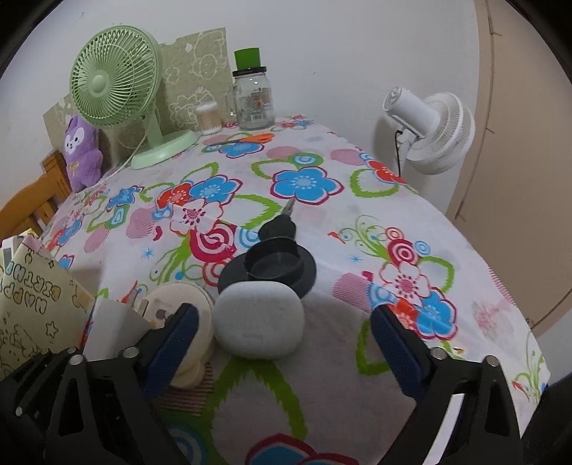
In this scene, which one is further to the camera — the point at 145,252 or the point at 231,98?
the point at 231,98

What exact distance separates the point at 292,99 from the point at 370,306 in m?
0.583

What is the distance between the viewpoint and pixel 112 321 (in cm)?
8.8

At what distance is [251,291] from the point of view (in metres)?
0.120

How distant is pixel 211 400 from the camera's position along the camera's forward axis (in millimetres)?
98

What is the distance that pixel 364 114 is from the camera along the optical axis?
58.5cm

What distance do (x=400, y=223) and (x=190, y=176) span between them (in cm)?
27.8

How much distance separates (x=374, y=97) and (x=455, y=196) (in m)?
0.760

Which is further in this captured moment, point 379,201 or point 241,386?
point 379,201

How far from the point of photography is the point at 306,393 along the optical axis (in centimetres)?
9.9

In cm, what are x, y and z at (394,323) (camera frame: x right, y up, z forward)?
(5.1, -3.6, 8.8)

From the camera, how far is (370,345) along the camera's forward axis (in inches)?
4.49

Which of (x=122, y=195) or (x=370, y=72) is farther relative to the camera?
(x=370, y=72)

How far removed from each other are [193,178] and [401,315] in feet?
0.969

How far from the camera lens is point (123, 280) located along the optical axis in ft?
0.539

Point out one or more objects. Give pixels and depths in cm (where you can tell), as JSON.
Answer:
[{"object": "cream round disc", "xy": [178, 304]}, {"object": "white rounded case", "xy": [259, 318], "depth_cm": 11.2}, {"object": "black key", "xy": [282, 223], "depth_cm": 18.8}, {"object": "black round lid", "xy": [273, 268], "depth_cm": 14.7}]

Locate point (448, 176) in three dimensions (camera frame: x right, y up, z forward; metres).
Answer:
(0.837, 0.348, 0.849)

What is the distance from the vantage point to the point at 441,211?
1.019 metres
